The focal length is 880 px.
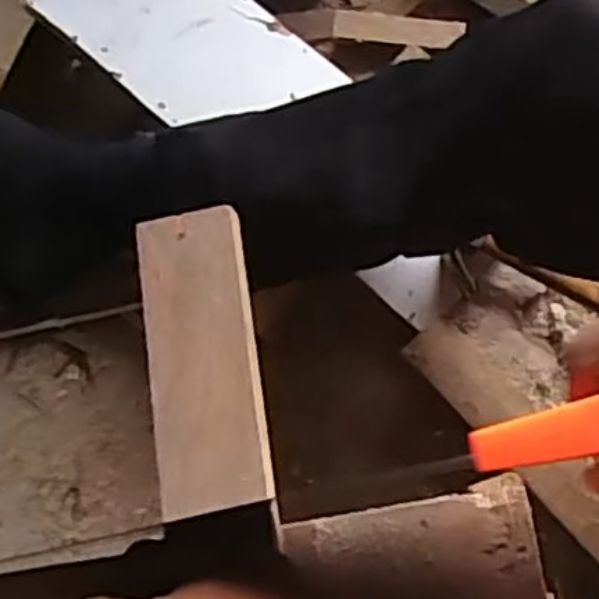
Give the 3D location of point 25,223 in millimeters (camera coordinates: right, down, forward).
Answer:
(-197, -57, 668)

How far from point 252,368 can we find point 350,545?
0.314 feet

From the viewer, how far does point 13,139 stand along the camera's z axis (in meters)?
0.658

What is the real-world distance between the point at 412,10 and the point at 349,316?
0.263 m

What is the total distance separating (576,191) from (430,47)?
29.6 centimetres

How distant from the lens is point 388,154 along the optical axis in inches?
19.35

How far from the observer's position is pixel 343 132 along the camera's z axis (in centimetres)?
51.9

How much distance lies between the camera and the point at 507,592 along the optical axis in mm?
403

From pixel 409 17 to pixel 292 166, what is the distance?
23.8cm

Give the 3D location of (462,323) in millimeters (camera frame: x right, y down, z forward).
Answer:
(122, 17, 648)

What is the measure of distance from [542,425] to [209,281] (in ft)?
0.687

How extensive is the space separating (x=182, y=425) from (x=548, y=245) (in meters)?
0.218

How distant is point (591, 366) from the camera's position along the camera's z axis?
296 mm

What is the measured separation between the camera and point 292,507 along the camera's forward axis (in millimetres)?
632

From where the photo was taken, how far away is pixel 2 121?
66.4cm

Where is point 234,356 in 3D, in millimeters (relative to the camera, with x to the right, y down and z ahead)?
(-30, 27, 443)

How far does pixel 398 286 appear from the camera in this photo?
2.128 feet

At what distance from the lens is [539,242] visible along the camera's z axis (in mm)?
478
